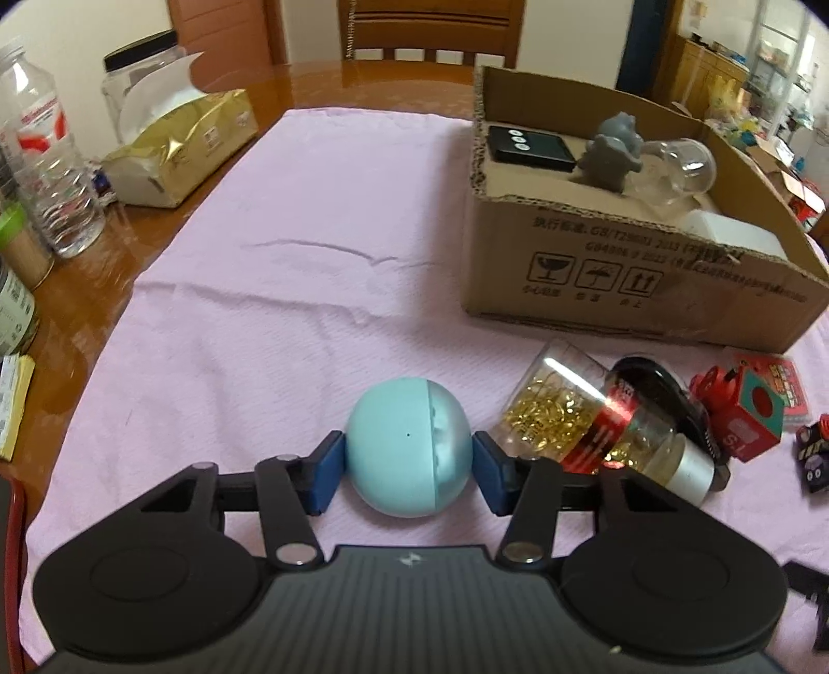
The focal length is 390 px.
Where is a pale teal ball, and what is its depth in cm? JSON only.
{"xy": [407, 431], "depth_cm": 13.2}
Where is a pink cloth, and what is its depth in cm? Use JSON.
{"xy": [309, 284], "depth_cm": 21.6}
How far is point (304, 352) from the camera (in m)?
0.191
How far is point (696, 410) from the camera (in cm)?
13.5
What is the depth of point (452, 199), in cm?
26.1
